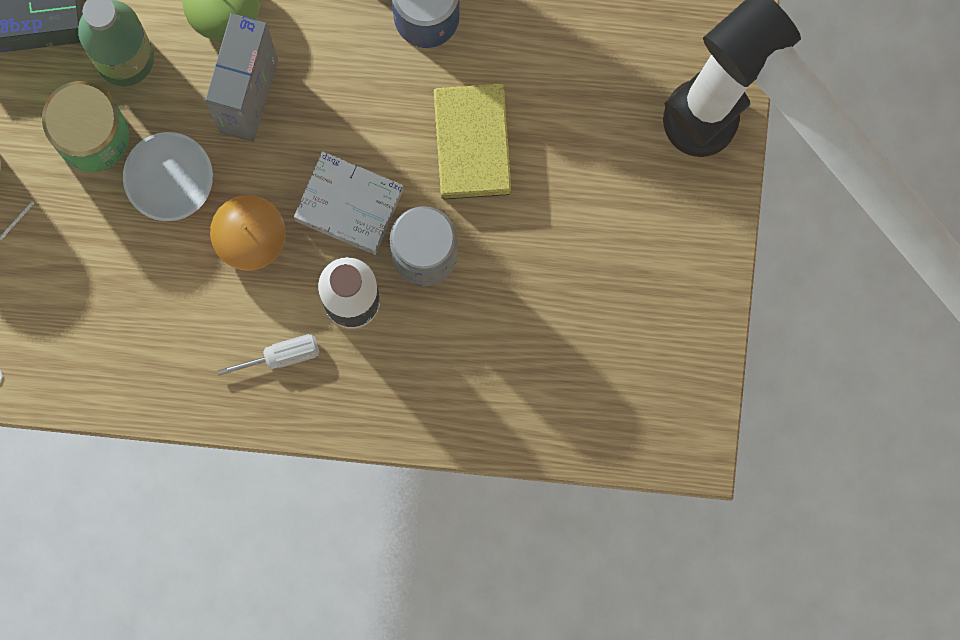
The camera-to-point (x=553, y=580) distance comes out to 4.10 meters.
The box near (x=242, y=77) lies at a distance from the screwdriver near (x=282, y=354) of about 0.30 meters.
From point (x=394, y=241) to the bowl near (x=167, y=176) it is 0.28 meters.
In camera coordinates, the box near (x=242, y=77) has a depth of 3.09 meters.
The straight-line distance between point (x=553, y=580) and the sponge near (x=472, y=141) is 1.00 meters.
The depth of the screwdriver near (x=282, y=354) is 3.23 meters.
